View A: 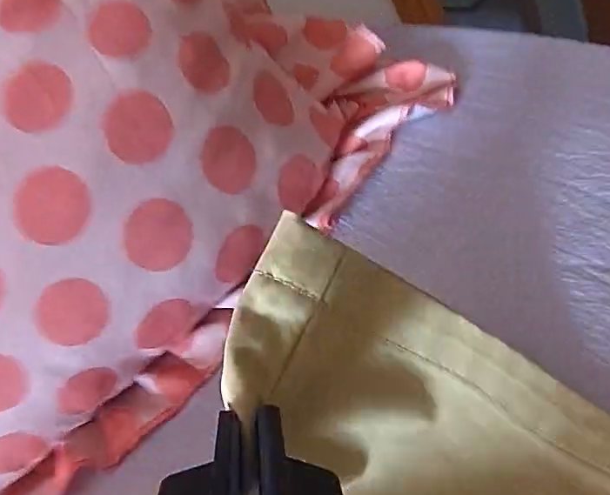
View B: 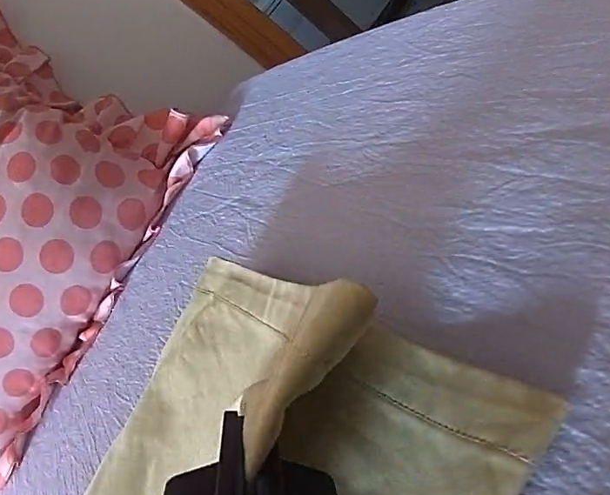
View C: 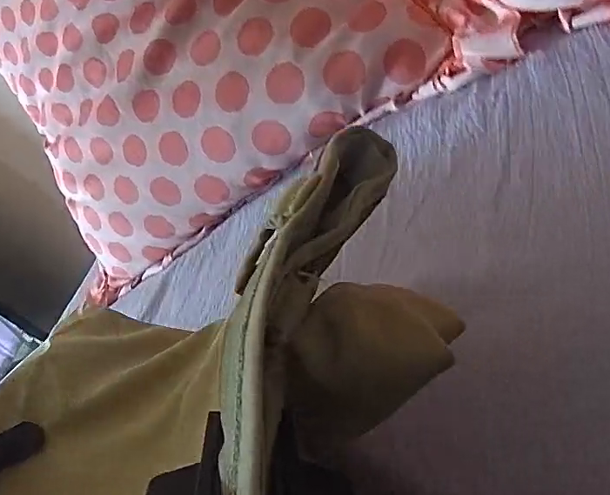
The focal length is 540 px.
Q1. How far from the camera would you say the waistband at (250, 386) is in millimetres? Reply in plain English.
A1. Looks like 102 mm.

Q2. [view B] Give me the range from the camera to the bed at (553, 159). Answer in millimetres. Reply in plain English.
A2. Roughly 160 mm from the viewpoint.

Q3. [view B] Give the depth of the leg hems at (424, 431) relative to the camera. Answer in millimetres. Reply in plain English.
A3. Roughly 135 mm.

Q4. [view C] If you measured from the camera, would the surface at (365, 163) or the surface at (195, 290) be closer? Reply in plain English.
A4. I'd say the surface at (365, 163).

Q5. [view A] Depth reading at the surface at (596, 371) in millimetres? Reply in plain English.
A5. Approximately 121 mm.

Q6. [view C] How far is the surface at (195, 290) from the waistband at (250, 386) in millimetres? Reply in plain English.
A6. approx 299 mm

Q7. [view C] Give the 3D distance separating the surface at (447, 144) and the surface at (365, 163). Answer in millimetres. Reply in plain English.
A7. Straight line: 158 mm.

